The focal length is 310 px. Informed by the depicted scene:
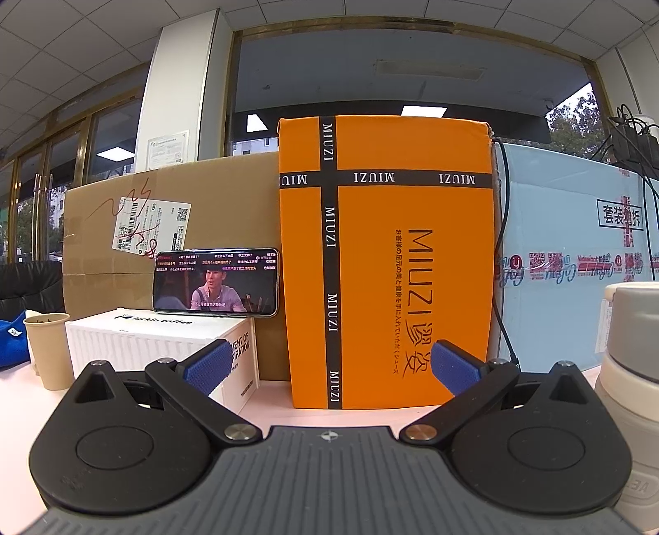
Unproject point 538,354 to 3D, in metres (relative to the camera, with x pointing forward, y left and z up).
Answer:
(0.299, -0.249, -0.102)

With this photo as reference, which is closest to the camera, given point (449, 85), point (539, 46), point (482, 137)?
point (482, 137)

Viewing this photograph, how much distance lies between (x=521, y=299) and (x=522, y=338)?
0.150 feet

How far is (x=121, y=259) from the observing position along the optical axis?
369 mm

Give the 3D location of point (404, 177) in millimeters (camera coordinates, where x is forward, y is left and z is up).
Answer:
(268, -67, 84)

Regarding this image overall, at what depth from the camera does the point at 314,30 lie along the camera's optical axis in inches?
77.10

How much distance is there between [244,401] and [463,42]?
3082mm

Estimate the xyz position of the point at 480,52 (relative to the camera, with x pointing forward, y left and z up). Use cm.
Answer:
(214.8, -143.6, 207.0)

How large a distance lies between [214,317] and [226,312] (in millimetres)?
17

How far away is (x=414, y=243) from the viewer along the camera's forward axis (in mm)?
276

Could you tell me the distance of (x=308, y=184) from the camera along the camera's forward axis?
274 mm

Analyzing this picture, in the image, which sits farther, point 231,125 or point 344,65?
point 344,65

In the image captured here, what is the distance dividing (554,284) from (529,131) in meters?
4.110

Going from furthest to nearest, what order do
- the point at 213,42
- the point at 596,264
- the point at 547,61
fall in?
1. the point at 547,61
2. the point at 213,42
3. the point at 596,264

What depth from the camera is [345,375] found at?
0.296m

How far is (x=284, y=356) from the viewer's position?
362mm

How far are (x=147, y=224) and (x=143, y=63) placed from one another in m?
2.896

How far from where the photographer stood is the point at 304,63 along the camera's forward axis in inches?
102.24

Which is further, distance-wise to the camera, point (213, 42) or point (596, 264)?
point (213, 42)

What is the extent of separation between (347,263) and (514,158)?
8.95 inches

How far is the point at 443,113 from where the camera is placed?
3431 mm

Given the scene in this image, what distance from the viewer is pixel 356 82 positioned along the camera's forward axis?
3034 mm

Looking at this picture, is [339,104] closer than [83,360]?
No
